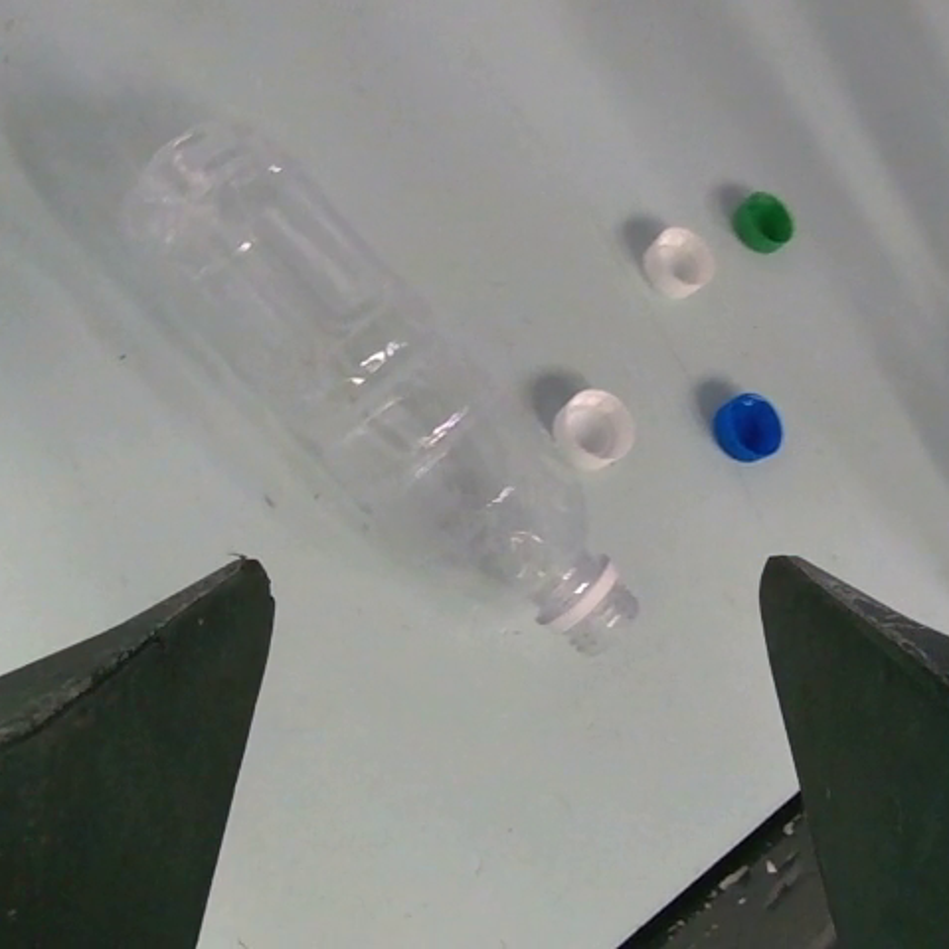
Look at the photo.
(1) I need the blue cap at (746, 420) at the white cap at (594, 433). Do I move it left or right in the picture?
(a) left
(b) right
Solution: a
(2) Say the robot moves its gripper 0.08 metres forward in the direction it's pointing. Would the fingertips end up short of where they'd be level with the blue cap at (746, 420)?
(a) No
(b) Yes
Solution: b
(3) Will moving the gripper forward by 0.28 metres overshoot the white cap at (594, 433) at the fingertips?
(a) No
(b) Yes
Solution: b
